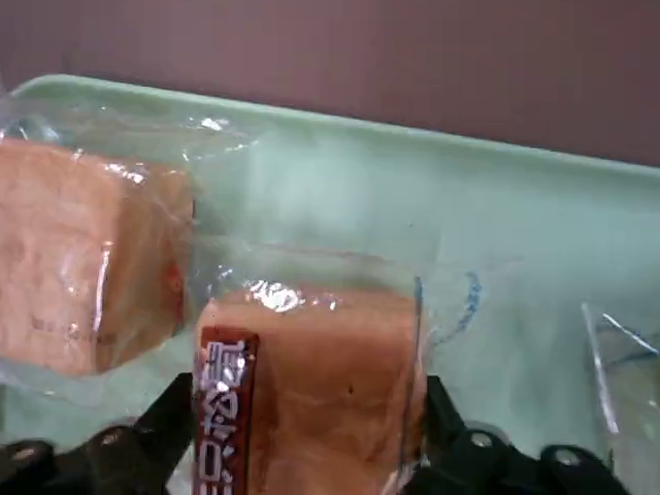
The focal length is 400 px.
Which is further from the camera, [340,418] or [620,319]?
[620,319]

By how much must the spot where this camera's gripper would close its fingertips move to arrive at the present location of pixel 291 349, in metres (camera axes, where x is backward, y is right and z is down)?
(0.044, -0.003, -0.024)

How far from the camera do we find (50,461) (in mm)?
95

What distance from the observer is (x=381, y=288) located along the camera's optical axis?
159mm

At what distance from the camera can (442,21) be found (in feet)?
0.489

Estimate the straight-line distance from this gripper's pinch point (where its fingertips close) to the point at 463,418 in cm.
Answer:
6.3

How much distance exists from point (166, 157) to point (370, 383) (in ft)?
0.400

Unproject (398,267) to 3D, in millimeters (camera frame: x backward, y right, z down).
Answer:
(-157, 26, 6)

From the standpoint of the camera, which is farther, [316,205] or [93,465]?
[316,205]

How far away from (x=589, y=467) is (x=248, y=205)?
13.5 cm

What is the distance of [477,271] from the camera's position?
15.4 cm

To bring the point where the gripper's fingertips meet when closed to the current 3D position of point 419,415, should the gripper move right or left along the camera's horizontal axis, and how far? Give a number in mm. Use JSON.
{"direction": "right", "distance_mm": 34}

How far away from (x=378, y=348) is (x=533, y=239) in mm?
81

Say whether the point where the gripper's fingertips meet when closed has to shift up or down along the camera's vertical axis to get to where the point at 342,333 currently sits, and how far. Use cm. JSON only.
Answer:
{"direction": "up", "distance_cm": 2.8}

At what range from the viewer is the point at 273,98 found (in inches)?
6.27

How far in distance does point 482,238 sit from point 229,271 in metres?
0.102

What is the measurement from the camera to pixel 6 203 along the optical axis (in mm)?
121

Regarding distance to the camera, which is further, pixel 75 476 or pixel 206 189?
pixel 206 189

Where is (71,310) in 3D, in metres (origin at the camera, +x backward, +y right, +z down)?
(-0.121, -0.079, 0.018)

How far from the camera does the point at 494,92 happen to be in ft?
0.488

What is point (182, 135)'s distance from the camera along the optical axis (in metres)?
0.163

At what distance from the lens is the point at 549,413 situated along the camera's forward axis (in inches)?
6.08

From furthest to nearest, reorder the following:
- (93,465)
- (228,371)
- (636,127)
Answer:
(636,127)
(228,371)
(93,465)

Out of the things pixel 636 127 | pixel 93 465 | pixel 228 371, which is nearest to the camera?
pixel 93 465

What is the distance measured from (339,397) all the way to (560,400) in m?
0.097

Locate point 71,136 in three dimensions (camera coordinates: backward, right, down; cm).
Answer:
(-16.8, -11.0, -4.9)

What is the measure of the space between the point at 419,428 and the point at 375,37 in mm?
139
